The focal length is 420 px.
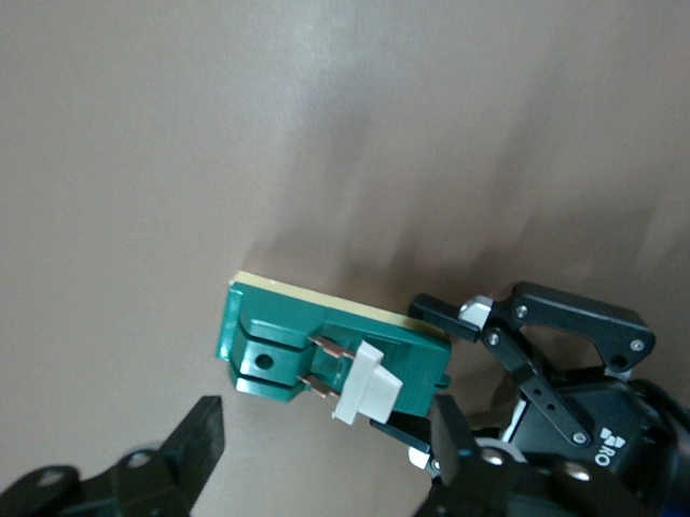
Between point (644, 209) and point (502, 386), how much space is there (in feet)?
0.387

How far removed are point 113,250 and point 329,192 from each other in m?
0.122

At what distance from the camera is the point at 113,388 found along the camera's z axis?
0.250 metres

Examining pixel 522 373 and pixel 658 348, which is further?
pixel 658 348

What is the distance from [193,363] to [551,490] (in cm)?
20.0

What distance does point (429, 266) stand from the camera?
0.727 ft

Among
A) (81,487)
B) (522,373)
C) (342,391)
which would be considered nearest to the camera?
(81,487)

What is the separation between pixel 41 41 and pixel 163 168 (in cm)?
7.8

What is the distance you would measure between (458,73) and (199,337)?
0.195m

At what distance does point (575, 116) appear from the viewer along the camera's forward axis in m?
0.197

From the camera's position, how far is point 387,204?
212mm

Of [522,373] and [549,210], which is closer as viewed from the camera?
[522,373]

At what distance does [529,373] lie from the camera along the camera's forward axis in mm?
177

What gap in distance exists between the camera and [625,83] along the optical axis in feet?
0.630

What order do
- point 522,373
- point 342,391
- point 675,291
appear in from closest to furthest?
point 522,373 → point 342,391 → point 675,291

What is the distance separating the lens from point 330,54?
0.632ft

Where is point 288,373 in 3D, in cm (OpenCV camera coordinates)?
(-2.8, 5.3, 19.5)

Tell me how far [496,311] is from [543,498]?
91mm

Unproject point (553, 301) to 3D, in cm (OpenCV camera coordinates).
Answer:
(8.5, 1.7, 17.1)

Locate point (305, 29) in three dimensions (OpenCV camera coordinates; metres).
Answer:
(-0.019, -0.106, 0.190)

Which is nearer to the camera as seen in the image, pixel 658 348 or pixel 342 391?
pixel 342 391

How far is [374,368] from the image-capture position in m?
0.192

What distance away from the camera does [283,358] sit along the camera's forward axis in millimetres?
193
